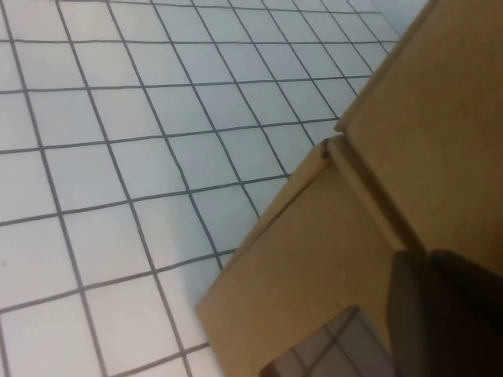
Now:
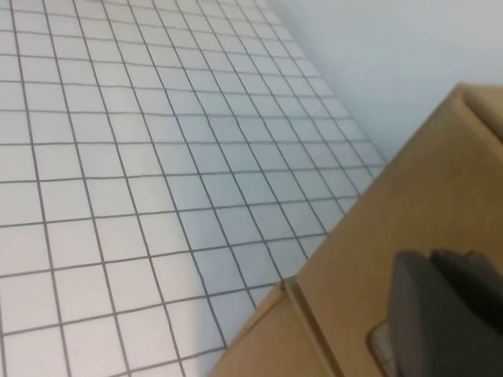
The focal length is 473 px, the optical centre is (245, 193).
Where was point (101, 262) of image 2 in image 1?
[40, 149]
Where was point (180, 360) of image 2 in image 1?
[156, 272]
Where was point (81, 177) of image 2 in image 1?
[8, 41]
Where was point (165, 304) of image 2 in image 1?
[132, 201]
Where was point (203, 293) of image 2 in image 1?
[182, 189]
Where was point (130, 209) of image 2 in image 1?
[78, 83]
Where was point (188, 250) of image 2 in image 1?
[161, 135]
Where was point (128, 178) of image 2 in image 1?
[75, 45]
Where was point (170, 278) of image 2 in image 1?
[139, 170]
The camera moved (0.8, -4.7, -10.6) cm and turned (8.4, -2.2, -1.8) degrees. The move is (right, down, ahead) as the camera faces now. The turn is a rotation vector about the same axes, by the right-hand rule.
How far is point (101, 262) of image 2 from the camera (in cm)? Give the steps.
Match in image 1: (40, 149)
Lens distortion: small
Corrected for the turn = (40, 149) rotated by (-8.4, 2.2, 1.8) degrees = (62, 213)
Parallax in y = 213 - 262 = -49 px
Pixels from centre = 213 - 193 = 20 px
Depth = (focal length * move down - pixels from centre * move ahead) / parallax = (473 * (-4.7) - 20 * (-10.6)) / (-49) = (-2223.1 - (-212)) / (-49) = -2011.1 / (-49) = 41.0 cm
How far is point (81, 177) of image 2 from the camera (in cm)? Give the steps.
Match in image 1: (8, 41)
Lens distortion: small
Corrected for the turn = (8, 41) rotated by (-8.4, 2.2, 1.8) degrees = (42, 110)
Parallax in y = 110 - 177 = -67 px
Pixels from centre = 110 - 193 = -83 px
Depth = (focal length * move down - pixels from centre * move ahead) / parallax = (473 * (-4.7) - (-83) * (-10.6)) / (-67) = (-2223.1 - 879.8) / (-67) = -3102.9 / (-67) = 46.3 cm
